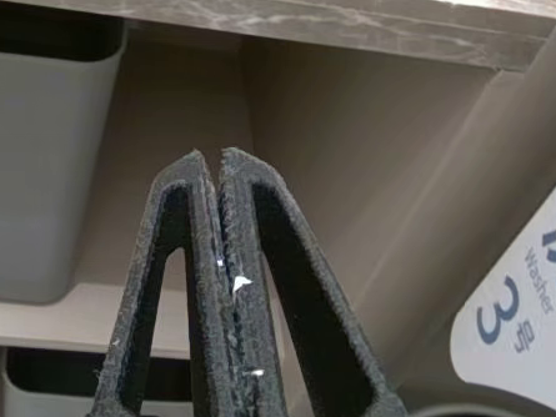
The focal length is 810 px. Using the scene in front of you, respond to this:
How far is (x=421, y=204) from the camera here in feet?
1.821

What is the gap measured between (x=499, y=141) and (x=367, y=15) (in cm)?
13.4

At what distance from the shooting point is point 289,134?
820 mm

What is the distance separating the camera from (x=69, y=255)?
0.679 m

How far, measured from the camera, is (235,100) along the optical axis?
101.0cm

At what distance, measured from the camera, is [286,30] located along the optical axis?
0.426 meters

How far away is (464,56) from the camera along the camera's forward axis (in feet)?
1.512

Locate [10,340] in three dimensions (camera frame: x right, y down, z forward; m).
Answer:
(-0.241, 0.118, 0.697)

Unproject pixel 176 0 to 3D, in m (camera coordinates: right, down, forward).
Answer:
(-0.052, -0.104, 0.400)

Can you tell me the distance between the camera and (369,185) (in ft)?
2.071

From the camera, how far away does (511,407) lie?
1.420 ft

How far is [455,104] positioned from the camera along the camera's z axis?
520mm

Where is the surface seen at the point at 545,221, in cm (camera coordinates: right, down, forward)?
(12.8, 0.6, 42.2)
